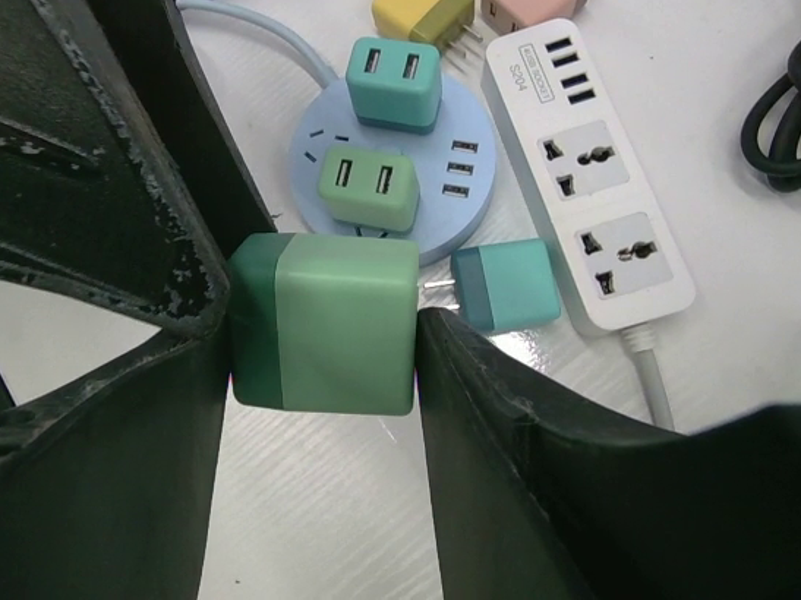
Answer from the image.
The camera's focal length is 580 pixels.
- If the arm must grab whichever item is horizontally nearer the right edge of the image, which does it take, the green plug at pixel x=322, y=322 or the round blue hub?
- the round blue hub
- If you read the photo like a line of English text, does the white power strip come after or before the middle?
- after
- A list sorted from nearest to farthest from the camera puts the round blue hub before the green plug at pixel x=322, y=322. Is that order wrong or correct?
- wrong
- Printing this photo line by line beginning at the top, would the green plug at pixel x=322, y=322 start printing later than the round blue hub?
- yes
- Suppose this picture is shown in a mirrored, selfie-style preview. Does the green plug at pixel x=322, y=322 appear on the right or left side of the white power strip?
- right
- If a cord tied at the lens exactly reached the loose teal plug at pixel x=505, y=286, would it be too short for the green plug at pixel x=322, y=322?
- no
